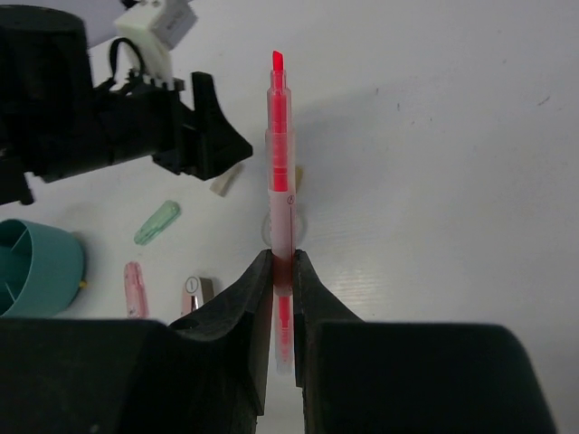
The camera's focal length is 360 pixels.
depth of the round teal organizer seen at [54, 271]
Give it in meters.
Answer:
Approximately 0.502 m.
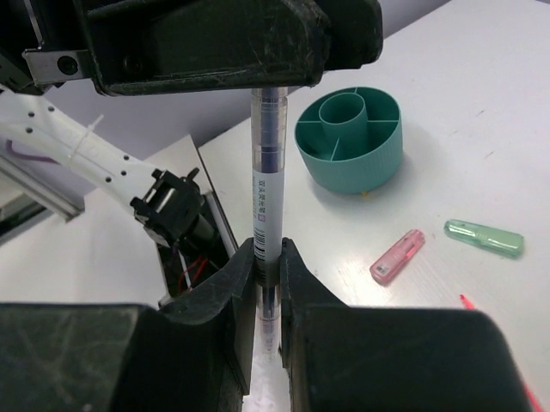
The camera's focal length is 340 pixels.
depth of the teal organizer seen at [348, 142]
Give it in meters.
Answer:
Approximately 0.459 m.
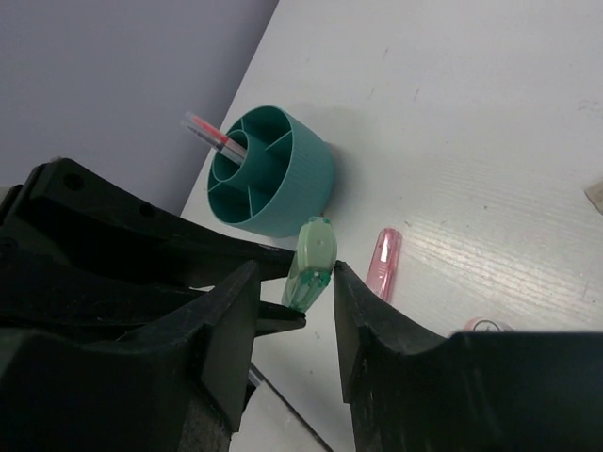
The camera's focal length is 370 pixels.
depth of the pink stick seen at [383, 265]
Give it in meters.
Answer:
Approximately 0.377 m.
